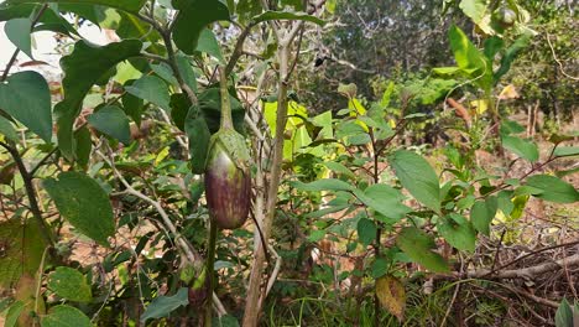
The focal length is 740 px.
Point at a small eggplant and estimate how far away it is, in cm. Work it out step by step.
Location: (228, 170)
Edge pixels: (222, 67), (229, 228)
Size in pixels = √((229 − 222)² + (228 − 67)²) = 161 px
True size ≈ 14.8 cm
Distance from the camera = focal length × true size / size in pixels = 740 × 14.8 / 161 = 68.0 cm
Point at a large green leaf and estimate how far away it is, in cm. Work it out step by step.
Location: (84, 81)
Edge pixels: (58, 146), (110, 43)
Size in pixels = √((110 − 58)² + (146 − 43)²) = 115 px
True size ≈ 10.8 cm
Distance from the camera = focal length × true size / size in pixels = 740 × 10.8 / 115 = 69.5 cm
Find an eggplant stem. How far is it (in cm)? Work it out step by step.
Location: (224, 100)
Edge pixels: (222, 66), (228, 128)
Size in pixels = √((228 − 222)² + (128 − 66)²) = 62 px
True size ≈ 5.9 cm
Distance from the camera = focal length × true size / size in pixels = 740 × 5.9 / 62 = 70.4 cm
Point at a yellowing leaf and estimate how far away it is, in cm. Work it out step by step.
Location: (391, 295)
Edge pixels: (382, 276), (402, 320)
Size in pixels = √((402 − 382)² + (320 − 276)²) = 48 px
True size ≈ 7.2 cm
Distance from the camera = focal length × true size / size in pixels = 740 × 7.2 / 48 = 111.0 cm
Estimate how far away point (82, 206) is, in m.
0.84
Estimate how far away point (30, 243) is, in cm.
100.7
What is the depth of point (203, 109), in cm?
75.3
